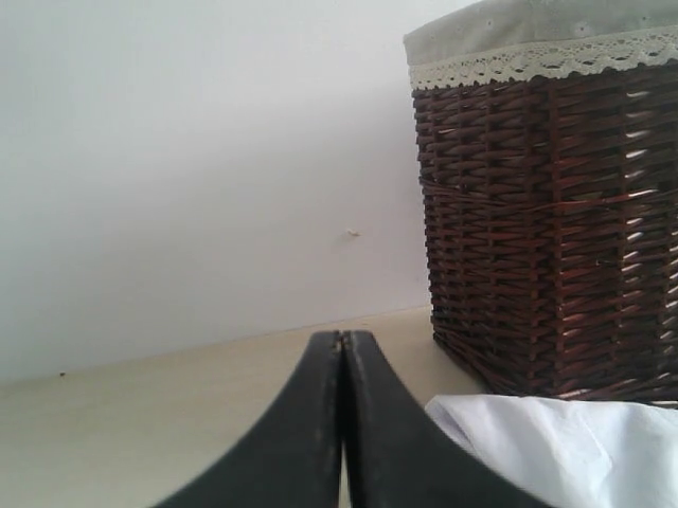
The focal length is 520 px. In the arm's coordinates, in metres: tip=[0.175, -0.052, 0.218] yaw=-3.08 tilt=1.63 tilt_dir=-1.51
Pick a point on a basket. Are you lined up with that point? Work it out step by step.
Basket: at (549, 159)
Where the gripper would land if it went straight down: below the picture
Gap right in the picture ~ 0.158 m
Gap up in the picture ~ 0.289 m
Picture right, in the arm's axes = (cos(yaw), sin(yaw)) = (cos(-3.08), sin(-3.08)) = (-0.998, -0.062)
Picture up, in the arm's axes = (-sin(yaw), cos(yaw)) = (0.062, -0.998)
Move = gap right * picture right + gap up * picture up = 0.158 * (-0.998, -0.062) + 0.289 * (0.062, -0.998) = (-0.140, -0.298) m
Target = tip + move = (0.175, -0.052) + (-0.140, -0.298) = (0.035, -0.350) m
Length of the move = sqrt((-0.140)**2 + (-0.298)**2) = 0.329 m
Lined up (within 0.02 m)? 0.329 >= 0.02, so no
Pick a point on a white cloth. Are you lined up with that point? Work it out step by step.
White cloth: at (495, 39)
Where the gripper would land if it went straight down: below the picture
Gap right in the picture ~ 0.133 m
Gap up in the picture ~ 0.345 m
Picture right, in the arm's axes = (cos(yaw), sin(yaw)) = (cos(-3.08), sin(-3.08)) = (-0.998, -0.062)
Picture up, in the arm's axes = (-sin(yaw), cos(yaw)) = (0.062, -0.998)
Move = gap right * picture right + gap up * picture up = 0.133 * (-0.998, -0.062) + 0.345 * (0.062, -0.998) = (-0.111, -0.353) m
Target = tip + move = (0.175, -0.052) + (-0.111, -0.353) = (0.064, -0.405) m
Length of the move = sqrt((-0.111)**2 + (-0.353)**2) = 0.370 m
Lined up (within 0.02 m)? 0.370 >= 0.02, so no
